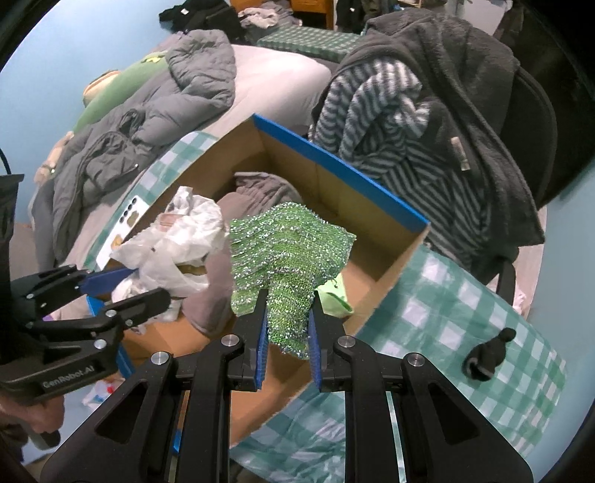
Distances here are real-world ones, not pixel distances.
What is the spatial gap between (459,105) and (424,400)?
1.308 ft

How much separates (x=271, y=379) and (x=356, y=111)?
0.415 m

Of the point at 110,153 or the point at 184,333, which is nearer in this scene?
the point at 184,333

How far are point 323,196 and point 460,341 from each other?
26.6 cm

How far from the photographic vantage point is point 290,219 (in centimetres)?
11.6

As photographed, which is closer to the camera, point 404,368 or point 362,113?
point 404,368

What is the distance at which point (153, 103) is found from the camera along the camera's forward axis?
708 mm

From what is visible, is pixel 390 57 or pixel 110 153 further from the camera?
pixel 110 153

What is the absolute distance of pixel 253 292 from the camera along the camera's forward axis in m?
0.111

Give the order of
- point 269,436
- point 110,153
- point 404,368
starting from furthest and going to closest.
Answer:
point 110,153 > point 269,436 > point 404,368

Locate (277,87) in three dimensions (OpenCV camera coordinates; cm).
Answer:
(-7.6, -63.9, 79.6)

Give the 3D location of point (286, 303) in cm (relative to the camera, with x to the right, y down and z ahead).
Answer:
(-0.5, 2.7, 9.8)

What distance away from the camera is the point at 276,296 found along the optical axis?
101 mm

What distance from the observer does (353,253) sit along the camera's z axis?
0.910ft

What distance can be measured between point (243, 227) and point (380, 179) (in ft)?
1.320

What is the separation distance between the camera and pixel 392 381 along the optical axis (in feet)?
0.206

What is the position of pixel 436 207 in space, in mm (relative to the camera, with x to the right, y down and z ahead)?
(292, -70, 414)

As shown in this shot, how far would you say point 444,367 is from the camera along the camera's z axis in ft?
0.708

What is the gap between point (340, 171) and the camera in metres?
0.207

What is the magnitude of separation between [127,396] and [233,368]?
0.037 metres

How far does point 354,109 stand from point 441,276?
0.291m

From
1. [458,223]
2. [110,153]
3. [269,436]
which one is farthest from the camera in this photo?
[110,153]

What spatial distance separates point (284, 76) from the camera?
82.2 cm
